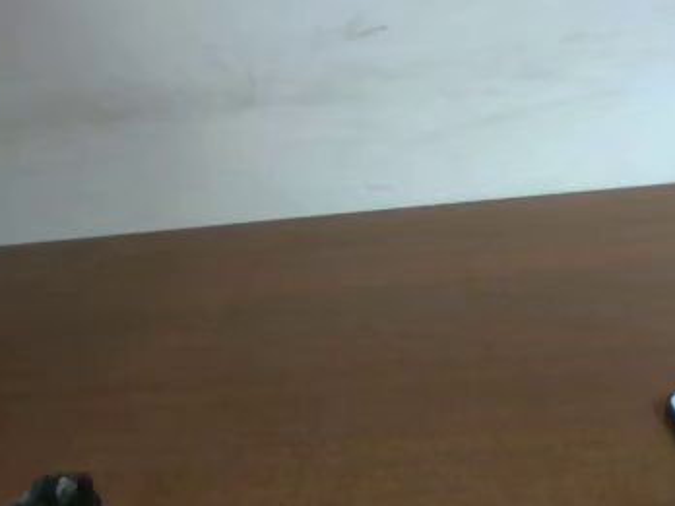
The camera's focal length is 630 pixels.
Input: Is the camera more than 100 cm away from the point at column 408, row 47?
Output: no
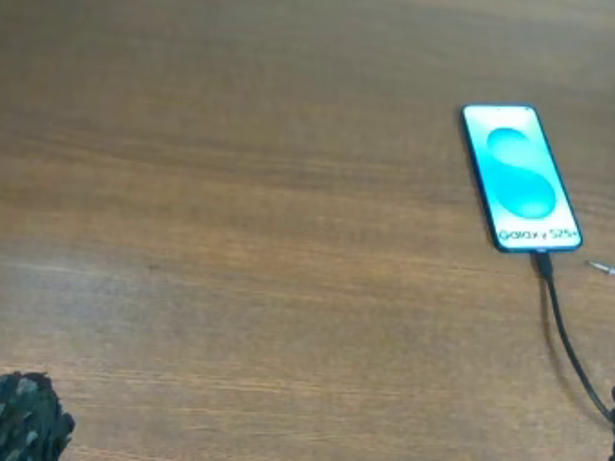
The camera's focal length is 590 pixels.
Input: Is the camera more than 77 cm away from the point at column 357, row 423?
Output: no
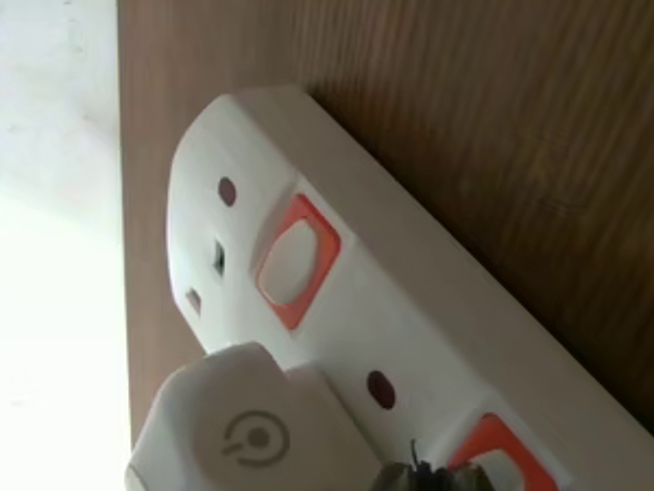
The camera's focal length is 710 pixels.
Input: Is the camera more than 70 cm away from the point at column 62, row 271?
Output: no
